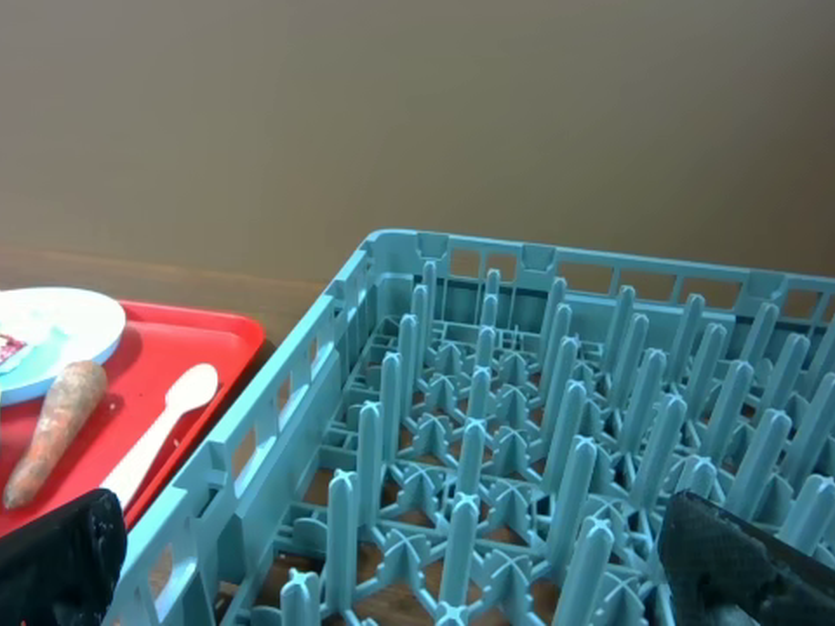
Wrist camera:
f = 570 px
Left or right of the claw is the white spoon at x=192, y=392?
left
tcp to the white spoon at x=192, y=392 along the approach axis, how far
29 cm
